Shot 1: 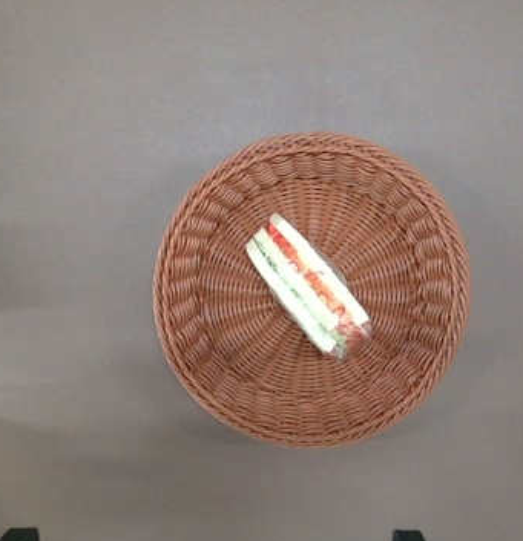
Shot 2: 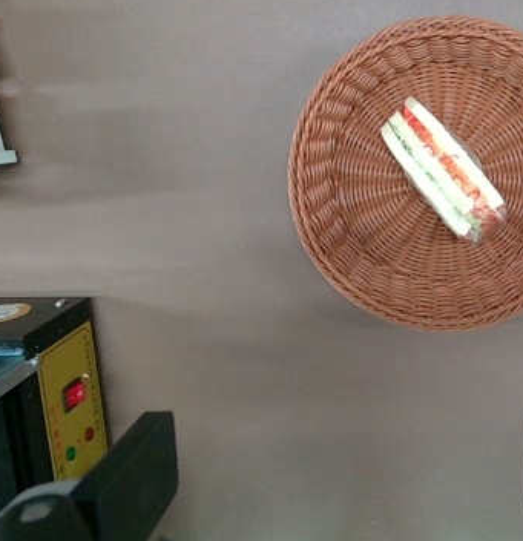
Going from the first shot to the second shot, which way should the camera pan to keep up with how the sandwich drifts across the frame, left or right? Right
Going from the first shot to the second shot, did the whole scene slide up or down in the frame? Up
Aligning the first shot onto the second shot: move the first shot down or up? Up
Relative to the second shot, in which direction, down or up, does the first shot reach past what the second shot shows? Up
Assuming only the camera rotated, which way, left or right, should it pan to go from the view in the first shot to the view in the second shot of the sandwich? Left
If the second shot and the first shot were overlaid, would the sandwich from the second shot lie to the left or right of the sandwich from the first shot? Right
